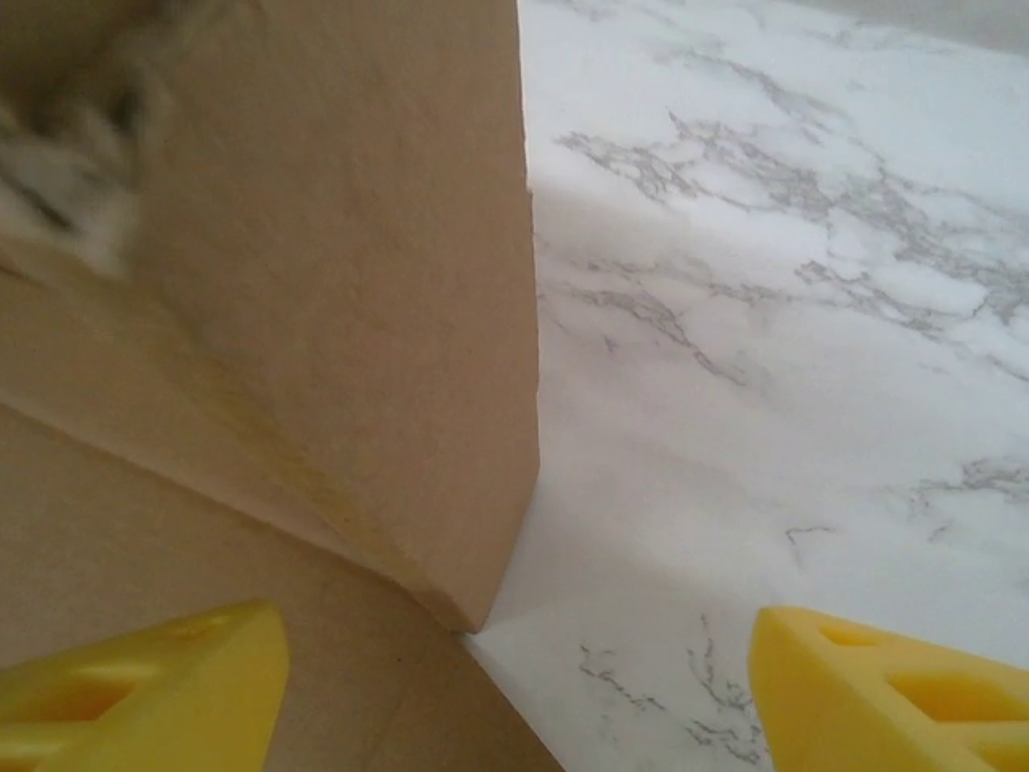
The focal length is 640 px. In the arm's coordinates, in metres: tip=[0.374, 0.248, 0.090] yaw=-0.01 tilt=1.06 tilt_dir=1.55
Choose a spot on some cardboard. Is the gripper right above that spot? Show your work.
Cardboard: at (330, 288)
Where the gripper would land: (516, 718)
Error right in the image ≈ -0.019 m
Error up in the image ≈ 0.020 m
Image right, in the arm's axes = (cos(yaw), sin(yaw)) = (cos(-0.01), sin(-0.01)) = (1.000, -0.010)
Image up, in the arm's axes = (-sin(yaw), cos(yaw)) = (0.010, 1.000)
Move = error right · image right + error up · image up = -0.019 · (1.000, -0.010) + 0.020 · (0.010, 1.000) = (-0.019, 0.020) m
Goal = tip + move = (0.374, 0.248) + (-0.019, 0.020) = (0.355, 0.268) m
Length of the move = √((-0.019)² + 0.020²) = 0.028 m
Lined up (within 0.02 m)? 0.028 ≥ 0.02, so no
